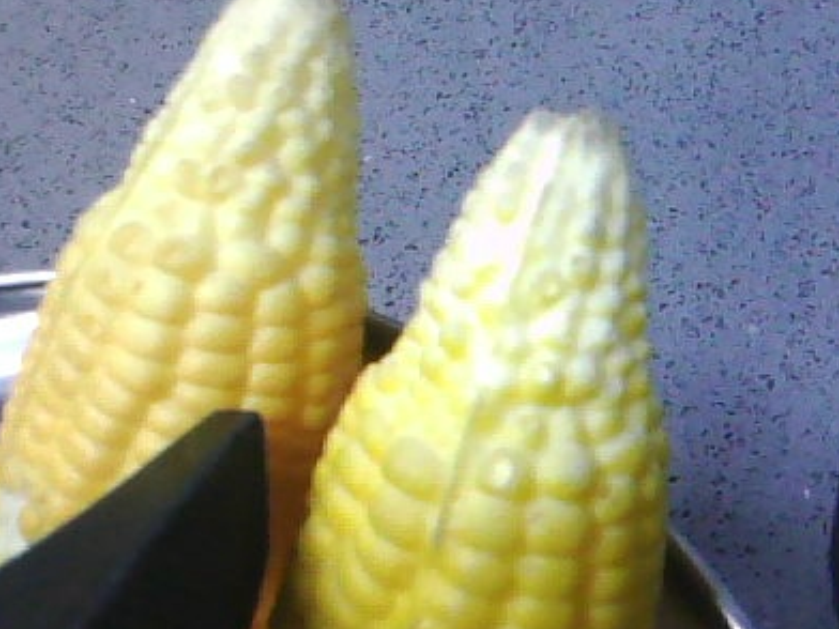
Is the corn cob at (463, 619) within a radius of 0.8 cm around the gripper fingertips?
no
